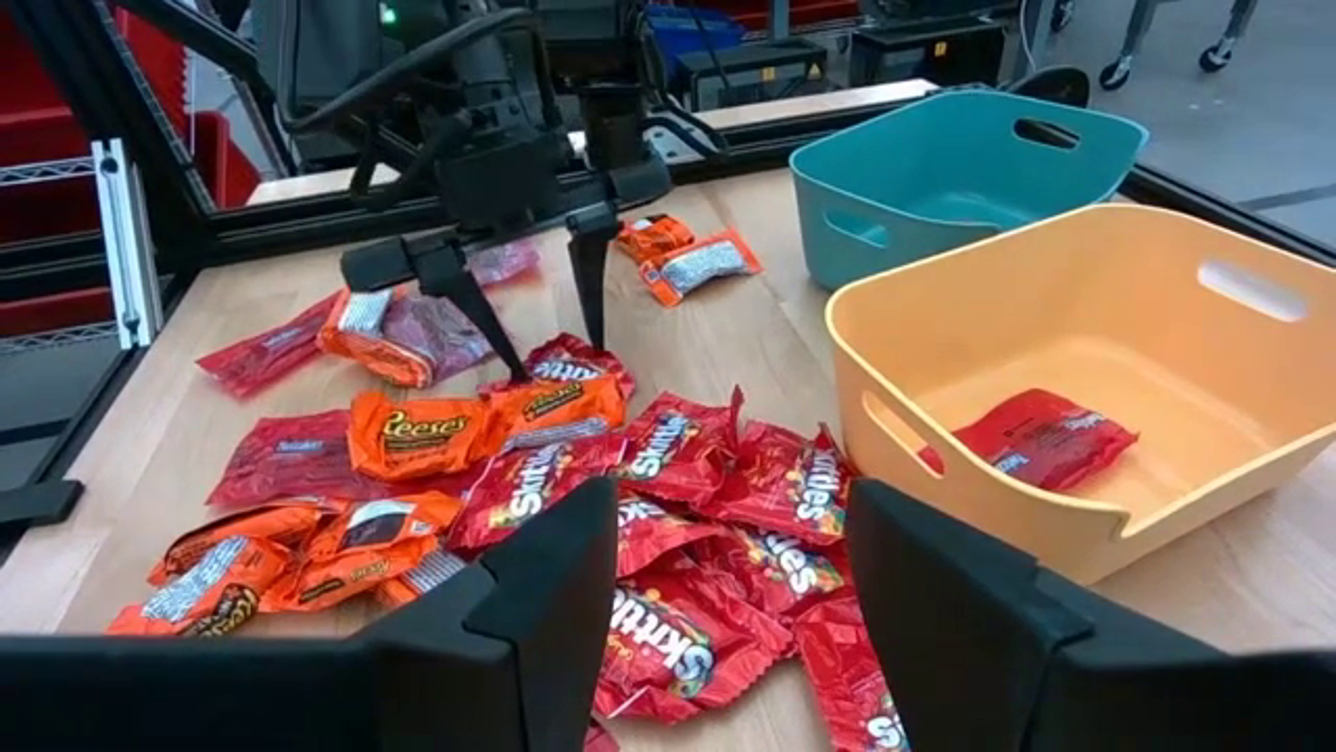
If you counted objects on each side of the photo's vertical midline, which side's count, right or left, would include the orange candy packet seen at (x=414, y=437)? left
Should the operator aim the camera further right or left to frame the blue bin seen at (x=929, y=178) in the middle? right
